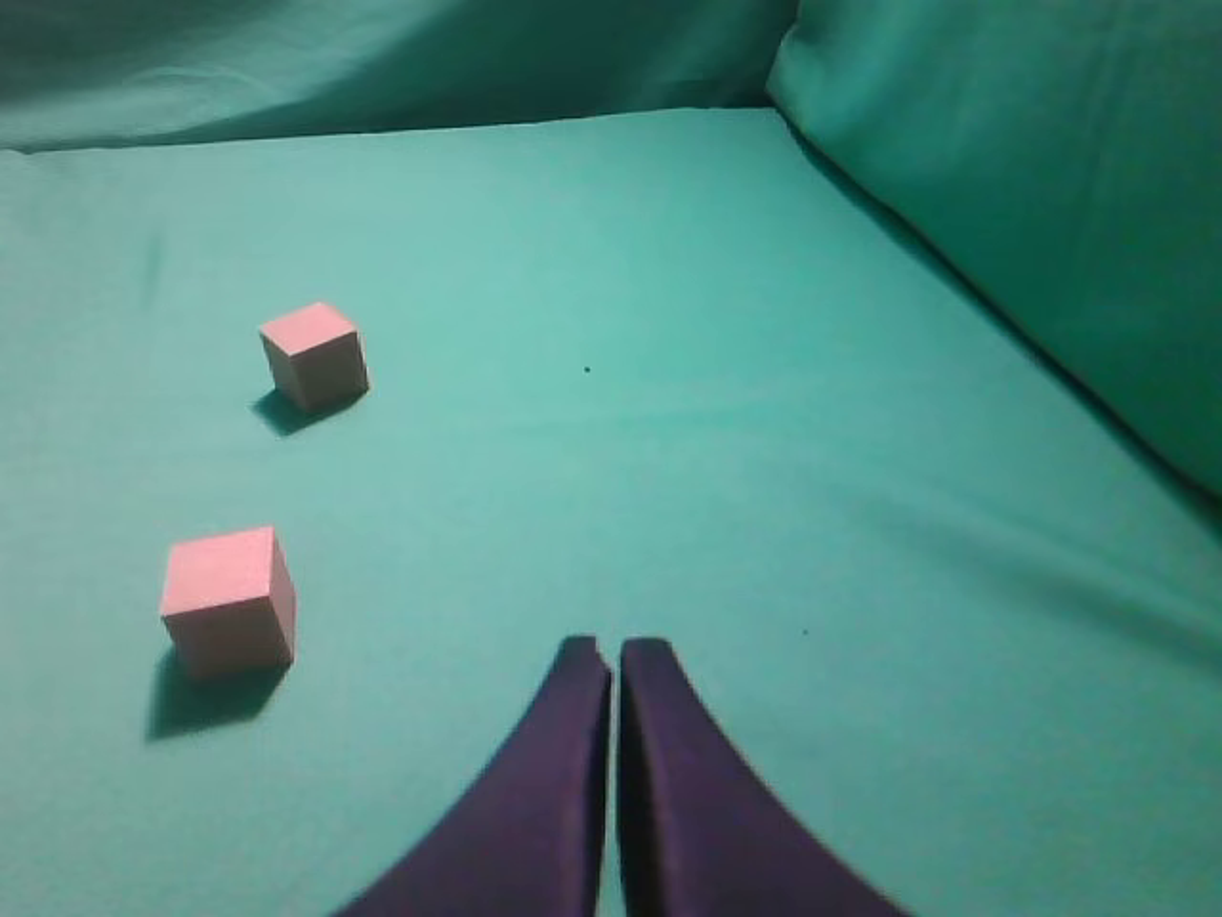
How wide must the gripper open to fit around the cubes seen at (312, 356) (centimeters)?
4.1 cm
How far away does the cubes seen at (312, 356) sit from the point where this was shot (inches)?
15.0 in
